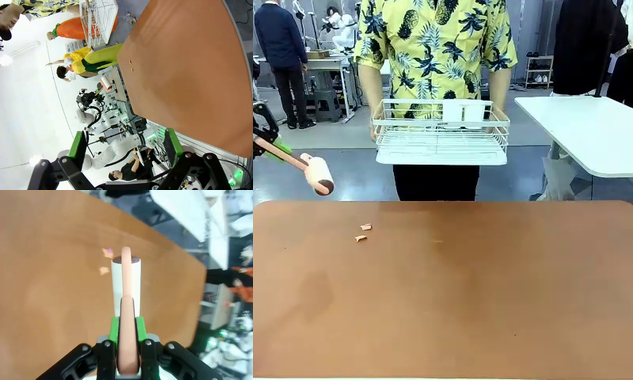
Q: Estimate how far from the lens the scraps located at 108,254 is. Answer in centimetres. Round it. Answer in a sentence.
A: Looking through the camera, the scraps located at 108,254 are about 43 centimeters away.
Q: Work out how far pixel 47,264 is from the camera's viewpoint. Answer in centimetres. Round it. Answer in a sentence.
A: Seen from the camera, pixel 47,264 lies at a depth of 32 centimeters.
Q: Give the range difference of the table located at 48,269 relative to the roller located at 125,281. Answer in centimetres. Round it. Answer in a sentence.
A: Subtracting the depth of the roller located at 125,281 from that of the table located at 48,269 gives 16 centimeters.
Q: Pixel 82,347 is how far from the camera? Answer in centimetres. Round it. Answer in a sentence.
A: The scene depth at pixel 82,347 is 10 centimeters.
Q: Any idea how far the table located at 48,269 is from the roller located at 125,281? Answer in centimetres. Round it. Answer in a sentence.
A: A string stretched from the table located at 48,269 to the roller located at 125,281 would measure 26 centimeters.
